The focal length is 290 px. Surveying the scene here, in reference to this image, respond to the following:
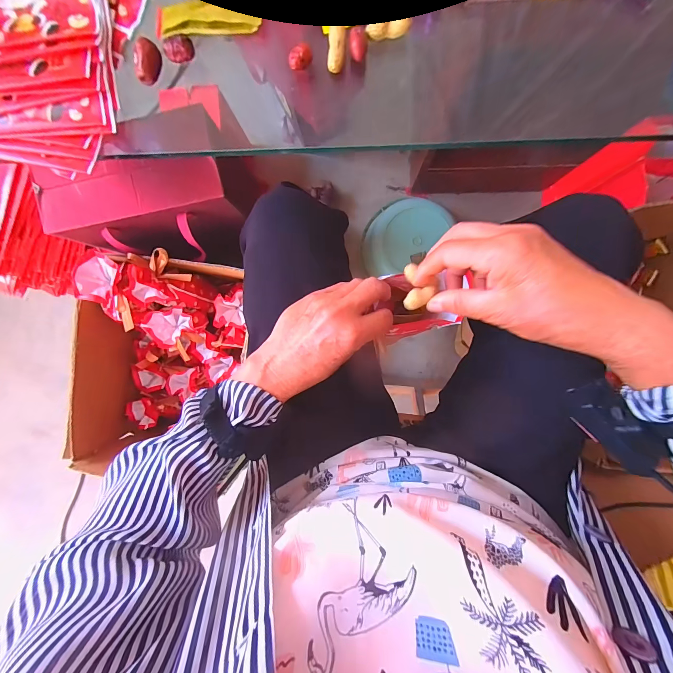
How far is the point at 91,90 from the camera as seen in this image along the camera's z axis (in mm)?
283

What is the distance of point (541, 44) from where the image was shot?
0.965 metres

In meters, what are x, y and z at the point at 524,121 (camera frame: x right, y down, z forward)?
(0.745, -0.852, 1.152)

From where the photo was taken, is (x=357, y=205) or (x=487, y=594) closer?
(x=487, y=594)

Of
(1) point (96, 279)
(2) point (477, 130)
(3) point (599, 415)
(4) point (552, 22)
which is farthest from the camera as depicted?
(2) point (477, 130)

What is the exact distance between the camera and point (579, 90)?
102.1 centimetres

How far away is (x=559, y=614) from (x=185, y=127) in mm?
574

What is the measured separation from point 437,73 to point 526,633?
1.432 meters

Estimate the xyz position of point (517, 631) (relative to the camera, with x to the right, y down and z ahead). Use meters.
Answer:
(0.092, 0.151, 0.149)

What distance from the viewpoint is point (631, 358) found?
174 mm

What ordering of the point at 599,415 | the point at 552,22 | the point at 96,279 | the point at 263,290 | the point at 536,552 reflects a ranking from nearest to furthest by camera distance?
the point at 536,552
the point at 599,415
the point at 263,290
the point at 96,279
the point at 552,22

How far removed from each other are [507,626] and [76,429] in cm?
66.5

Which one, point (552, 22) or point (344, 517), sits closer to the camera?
point (344, 517)

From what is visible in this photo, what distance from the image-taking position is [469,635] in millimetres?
163

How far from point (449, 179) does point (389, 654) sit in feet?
2.415

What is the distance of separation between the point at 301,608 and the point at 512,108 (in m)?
1.586

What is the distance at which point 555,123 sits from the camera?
112.1 cm

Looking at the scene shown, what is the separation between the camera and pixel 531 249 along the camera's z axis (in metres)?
0.186

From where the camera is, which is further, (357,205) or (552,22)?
(552,22)

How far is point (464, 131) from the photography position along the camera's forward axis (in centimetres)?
120.9

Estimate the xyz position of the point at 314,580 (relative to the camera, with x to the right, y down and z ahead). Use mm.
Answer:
(-14, 155, 184)

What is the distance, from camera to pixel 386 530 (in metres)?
0.201

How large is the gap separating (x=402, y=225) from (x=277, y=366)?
0.512m
